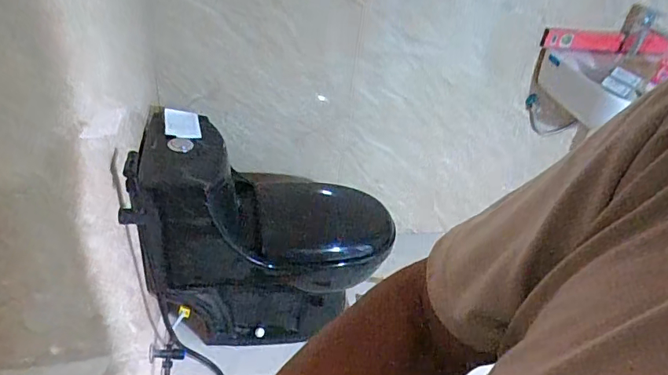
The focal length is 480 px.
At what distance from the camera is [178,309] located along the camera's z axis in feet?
4.367

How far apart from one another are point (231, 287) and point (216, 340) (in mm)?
232

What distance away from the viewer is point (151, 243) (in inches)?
44.46

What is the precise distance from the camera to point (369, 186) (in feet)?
5.954

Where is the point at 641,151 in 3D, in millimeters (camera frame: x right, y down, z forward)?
(142, -17, 222)

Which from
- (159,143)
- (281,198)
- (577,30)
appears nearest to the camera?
(159,143)

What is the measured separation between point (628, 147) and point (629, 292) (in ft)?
0.238

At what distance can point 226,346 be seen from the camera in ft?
4.811

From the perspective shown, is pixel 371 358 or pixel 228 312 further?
pixel 228 312

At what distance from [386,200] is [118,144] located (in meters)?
1.171

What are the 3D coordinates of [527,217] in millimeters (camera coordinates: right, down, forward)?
(116, 18, 288)

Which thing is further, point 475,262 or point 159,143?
point 159,143

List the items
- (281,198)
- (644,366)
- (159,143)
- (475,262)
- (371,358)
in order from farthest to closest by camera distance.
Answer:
(281,198) → (159,143) → (371,358) → (475,262) → (644,366)

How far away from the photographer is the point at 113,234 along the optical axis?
0.863 meters

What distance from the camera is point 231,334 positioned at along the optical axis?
1.461m

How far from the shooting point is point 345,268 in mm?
1328

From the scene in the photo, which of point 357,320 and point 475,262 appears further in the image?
point 357,320

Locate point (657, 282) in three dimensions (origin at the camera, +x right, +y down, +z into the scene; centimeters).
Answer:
(12.8, 3.8, 19.0)

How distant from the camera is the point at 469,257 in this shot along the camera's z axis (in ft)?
1.043

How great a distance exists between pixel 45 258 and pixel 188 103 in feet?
3.417

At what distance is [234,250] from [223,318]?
290 millimetres

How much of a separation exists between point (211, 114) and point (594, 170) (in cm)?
139.0

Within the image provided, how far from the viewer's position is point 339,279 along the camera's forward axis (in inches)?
53.70
